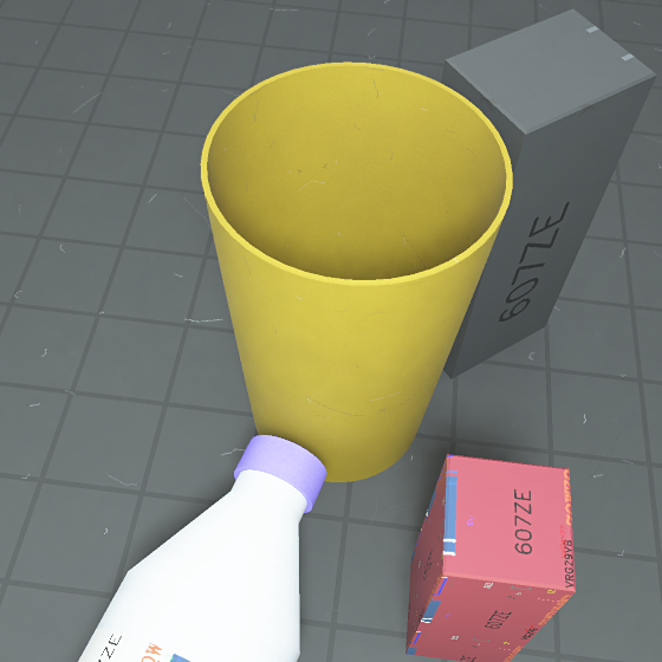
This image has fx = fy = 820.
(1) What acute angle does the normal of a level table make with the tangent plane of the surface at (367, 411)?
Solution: 3°.
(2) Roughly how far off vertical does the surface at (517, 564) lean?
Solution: 90°.
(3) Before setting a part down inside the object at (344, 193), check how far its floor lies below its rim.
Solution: 13.0 cm.
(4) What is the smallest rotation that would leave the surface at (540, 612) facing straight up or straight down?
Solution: 90°.
